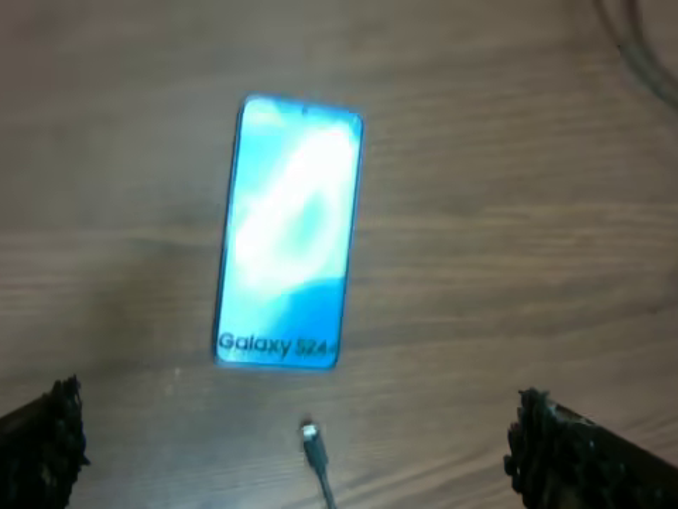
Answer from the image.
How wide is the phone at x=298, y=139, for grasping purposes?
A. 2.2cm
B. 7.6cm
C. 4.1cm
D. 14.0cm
B. 7.6cm
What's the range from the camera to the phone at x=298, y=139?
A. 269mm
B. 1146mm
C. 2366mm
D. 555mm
A. 269mm
